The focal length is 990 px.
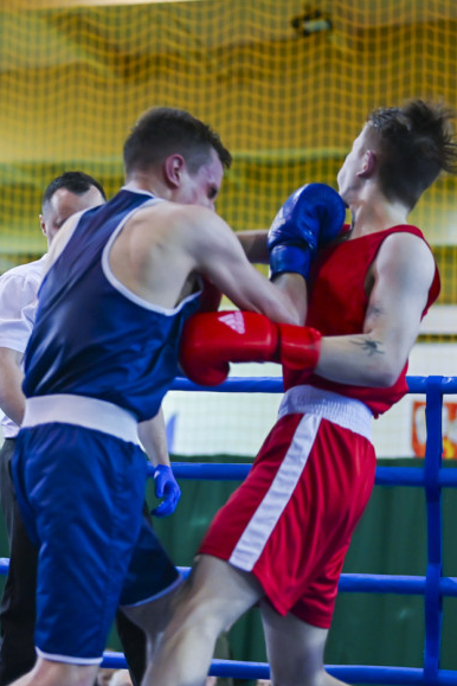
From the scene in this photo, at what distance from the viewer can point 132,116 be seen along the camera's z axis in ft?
26.2

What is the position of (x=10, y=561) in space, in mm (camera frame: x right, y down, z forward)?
(-567, 565, 2554)

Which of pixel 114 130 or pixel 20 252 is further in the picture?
pixel 20 252

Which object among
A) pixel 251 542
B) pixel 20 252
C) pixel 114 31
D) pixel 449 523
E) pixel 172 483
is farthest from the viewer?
pixel 20 252

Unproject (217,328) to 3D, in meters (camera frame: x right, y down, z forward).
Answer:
(-0.02, -0.03, 1.89)

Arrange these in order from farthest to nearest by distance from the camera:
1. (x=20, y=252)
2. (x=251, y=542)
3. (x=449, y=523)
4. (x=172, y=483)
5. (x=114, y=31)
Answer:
(x=20, y=252) > (x=114, y=31) > (x=449, y=523) > (x=172, y=483) > (x=251, y=542)

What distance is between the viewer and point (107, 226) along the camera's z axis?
1.96 metres

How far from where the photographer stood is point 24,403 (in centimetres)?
260

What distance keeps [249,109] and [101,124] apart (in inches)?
49.1

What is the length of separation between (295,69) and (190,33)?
0.85 metres

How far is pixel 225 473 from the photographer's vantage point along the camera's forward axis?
2813mm

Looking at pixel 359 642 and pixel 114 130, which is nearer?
pixel 359 642

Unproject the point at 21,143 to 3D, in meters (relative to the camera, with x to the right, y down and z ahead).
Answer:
(-1.74, -1.67, 8.36)

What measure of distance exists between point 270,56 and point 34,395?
20.1ft

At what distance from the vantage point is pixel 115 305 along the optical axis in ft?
6.14

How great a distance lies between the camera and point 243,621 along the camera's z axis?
595 centimetres

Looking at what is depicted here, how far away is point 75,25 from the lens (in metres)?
7.44

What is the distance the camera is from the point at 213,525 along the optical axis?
76.8 inches

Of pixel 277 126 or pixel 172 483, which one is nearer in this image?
pixel 172 483

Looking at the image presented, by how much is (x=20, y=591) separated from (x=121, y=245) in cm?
103

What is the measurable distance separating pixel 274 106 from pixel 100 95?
1.43 m

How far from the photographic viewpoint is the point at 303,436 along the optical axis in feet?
6.60

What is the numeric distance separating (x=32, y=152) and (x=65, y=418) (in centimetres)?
693
